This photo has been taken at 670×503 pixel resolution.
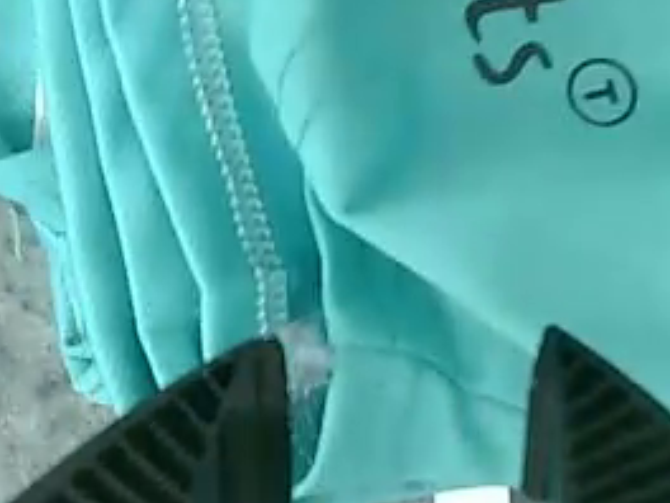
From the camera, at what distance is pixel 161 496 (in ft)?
0.347

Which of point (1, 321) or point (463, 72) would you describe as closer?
point (463, 72)

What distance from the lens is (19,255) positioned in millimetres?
211

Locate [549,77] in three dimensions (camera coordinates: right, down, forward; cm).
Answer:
(3.3, -2.6, 17.3)

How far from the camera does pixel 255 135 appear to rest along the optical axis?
0.550ft

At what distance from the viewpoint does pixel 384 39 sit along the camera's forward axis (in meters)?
0.166

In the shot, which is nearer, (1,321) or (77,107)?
(77,107)

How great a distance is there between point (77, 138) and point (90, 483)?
0.078 metres

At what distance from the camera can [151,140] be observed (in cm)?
16.5

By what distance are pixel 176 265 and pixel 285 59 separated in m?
0.035

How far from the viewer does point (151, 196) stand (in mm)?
170

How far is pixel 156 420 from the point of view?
0.117m

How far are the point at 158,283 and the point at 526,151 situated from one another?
5.9 cm

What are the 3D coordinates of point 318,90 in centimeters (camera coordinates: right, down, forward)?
(-0.2, -2.3, 16.1)

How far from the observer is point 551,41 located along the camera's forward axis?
173 mm

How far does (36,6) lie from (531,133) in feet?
0.252

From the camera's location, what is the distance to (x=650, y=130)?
0.572 feet

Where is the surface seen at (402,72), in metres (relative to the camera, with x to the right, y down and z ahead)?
(0.010, -0.026, 0.167)

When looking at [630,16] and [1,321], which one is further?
[1,321]

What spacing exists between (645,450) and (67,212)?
0.102m

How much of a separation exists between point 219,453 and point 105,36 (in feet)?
0.244
